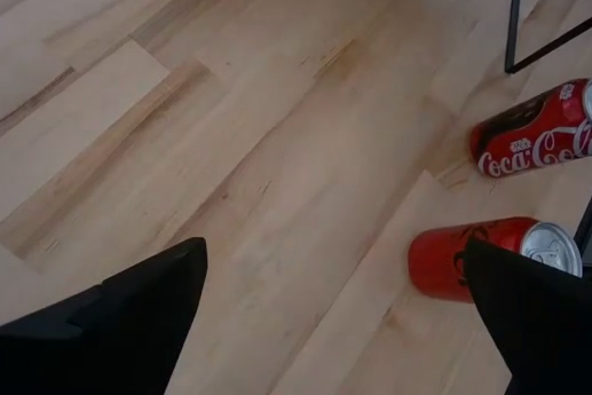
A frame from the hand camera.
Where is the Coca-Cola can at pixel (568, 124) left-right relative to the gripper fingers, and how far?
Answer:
7.8 inches to the right
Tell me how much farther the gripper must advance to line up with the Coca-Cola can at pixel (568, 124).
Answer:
7.7 inches
